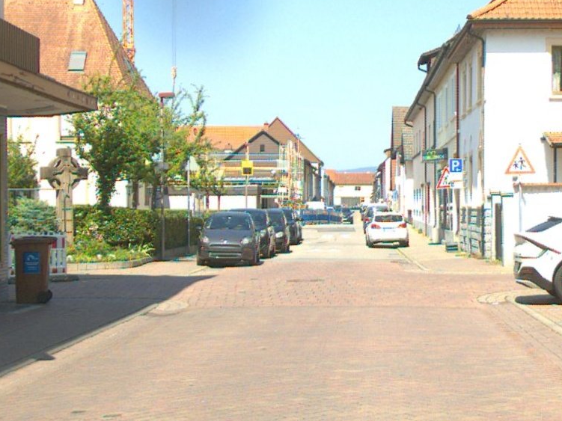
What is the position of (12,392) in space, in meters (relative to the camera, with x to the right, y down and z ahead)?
(-2.40, 1.56, 11.18)

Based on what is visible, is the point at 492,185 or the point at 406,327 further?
the point at 492,185

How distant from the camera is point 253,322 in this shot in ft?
55.7

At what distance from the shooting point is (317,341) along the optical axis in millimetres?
14062

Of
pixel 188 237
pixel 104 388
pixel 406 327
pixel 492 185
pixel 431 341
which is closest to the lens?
pixel 104 388

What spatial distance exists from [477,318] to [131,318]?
16.9ft

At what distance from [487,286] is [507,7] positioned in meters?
13.6

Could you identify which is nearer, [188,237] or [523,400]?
[523,400]

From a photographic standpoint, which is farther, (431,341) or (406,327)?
(406,327)

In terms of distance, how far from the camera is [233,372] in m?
11.6

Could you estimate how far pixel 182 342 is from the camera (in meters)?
14.5

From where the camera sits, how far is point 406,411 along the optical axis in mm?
9024

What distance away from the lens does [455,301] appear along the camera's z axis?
2074 cm

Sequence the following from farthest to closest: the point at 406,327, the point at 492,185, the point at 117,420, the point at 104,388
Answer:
the point at 492,185
the point at 406,327
the point at 104,388
the point at 117,420

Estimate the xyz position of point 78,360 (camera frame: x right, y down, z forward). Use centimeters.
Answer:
(-221, 156, 1354)

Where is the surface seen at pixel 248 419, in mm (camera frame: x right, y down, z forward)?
(-229, 1465, 8967)

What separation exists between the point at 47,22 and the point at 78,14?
1847 mm

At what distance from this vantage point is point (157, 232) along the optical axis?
35561 millimetres

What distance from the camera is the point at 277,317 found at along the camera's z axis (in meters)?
17.5

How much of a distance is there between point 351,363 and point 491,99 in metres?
24.1

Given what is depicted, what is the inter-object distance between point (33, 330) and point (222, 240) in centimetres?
1844

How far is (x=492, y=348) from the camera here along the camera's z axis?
13.3m

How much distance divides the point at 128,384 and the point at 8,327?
5917mm
